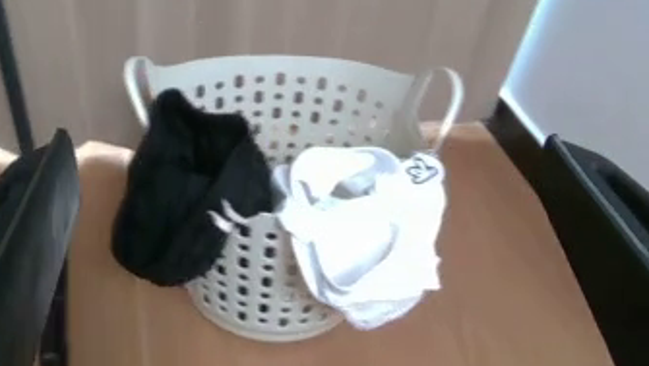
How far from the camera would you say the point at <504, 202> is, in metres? 1.37 m
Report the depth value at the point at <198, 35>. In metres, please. 1.18 m
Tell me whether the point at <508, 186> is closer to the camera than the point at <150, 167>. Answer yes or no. no
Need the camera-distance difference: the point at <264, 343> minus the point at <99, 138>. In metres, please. -0.27 m
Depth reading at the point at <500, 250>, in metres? 1.25 m
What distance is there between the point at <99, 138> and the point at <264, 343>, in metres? 0.58 m
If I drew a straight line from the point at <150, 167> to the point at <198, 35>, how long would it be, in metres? 0.50 m
